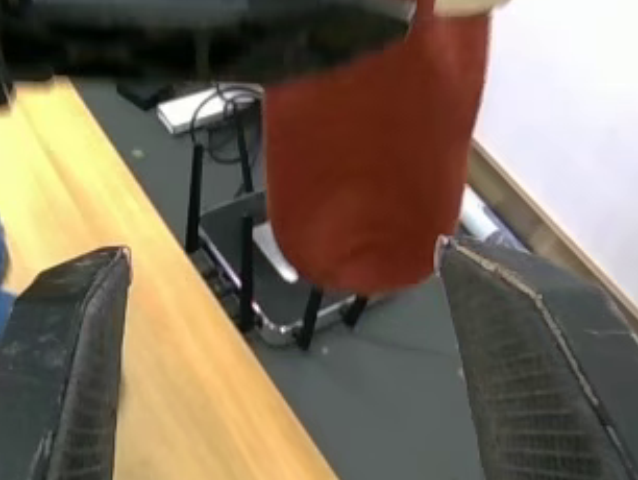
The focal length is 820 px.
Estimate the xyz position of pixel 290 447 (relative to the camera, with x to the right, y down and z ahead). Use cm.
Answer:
(-1.2, 8.0, 32.3)

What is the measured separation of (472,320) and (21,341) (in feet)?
0.169

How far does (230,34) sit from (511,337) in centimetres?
9.2

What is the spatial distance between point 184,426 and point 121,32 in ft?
0.663

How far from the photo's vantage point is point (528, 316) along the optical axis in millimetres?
81

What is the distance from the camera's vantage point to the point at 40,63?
158 mm

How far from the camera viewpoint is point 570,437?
72 mm

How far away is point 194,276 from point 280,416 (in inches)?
2.96

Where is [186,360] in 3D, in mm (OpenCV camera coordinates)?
(-55, 50, 338)

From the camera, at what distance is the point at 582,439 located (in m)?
0.070

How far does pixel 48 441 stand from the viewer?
64 mm

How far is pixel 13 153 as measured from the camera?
39.5 centimetres

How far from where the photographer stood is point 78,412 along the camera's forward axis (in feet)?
0.231

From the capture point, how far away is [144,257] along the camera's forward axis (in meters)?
0.367

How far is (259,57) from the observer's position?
0.160 m

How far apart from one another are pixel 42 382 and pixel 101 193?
1.087 ft

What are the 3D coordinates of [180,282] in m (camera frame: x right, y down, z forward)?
(-0.062, 0.019, 0.362)
